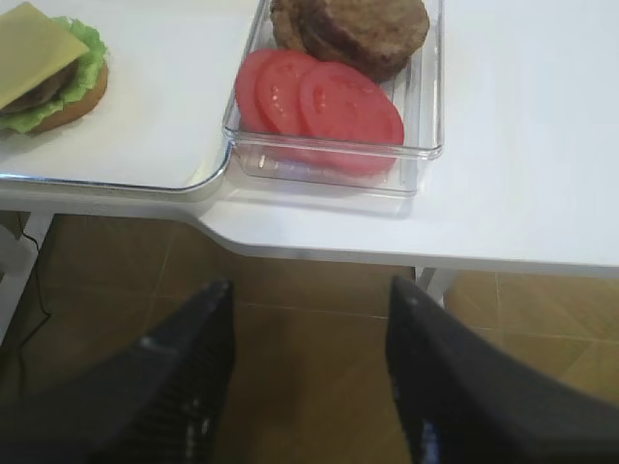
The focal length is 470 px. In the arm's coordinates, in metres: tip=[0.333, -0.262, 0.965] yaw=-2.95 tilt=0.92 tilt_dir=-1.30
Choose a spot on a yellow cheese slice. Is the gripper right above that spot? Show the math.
Yellow cheese slice: at (37, 47)
Going straight down, the gripper lands at: (338, 426)
Error right in the image: about -0.202 m
Error up in the image: about 0.241 m
Image right, in the arm's axes = (cos(yaw), sin(yaw)) = (cos(-2.95), sin(-2.95)) = (-0.982, -0.190)
Image up, in the arm's axes = (-sin(yaw), cos(yaw)) = (0.190, -0.982)
Move = error right * image right + error up * image up = -0.202 * (-0.982, -0.190) + 0.241 * (0.190, -0.982) = (0.244, -0.198) m
New position = tip + move = (0.333, -0.262) + (0.244, -0.198) = (0.577, -0.460) m
Distance to move = sqrt(0.244^2 + (-0.198)^2) = 0.314 m
Lined up (within 0.02 m)? 0.314 >= 0.02, so no
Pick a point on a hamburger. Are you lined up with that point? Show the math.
Hamburger: at (54, 76)
Going straight down, the gripper lands at: (338, 426)
Error right in the image: about -0.184 m
Error up in the image: about 0.215 m
Image right, in the arm's axes = (cos(yaw), sin(yaw)) = (cos(-2.95), sin(-2.95)) = (-0.982, -0.190)
Image up, in the arm's axes = (-sin(yaw), cos(yaw)) = (0.190, -0.982)
Move = error right * image right + error up * image up = -0.184 * (-0.982, -0.190) + 0.215 * (0.190, -0.982) = (0.222, -0.176) m
New position = tip + move = (0.333, -0.262) + (0.222, -0.176) = (0.555, -0.438) m
Distance to move = sqrt(0.222^2 + (-0.176)^2) = 0.283 m
Lined up (within 0.02 m)? 0.283 >= 0.02, so no
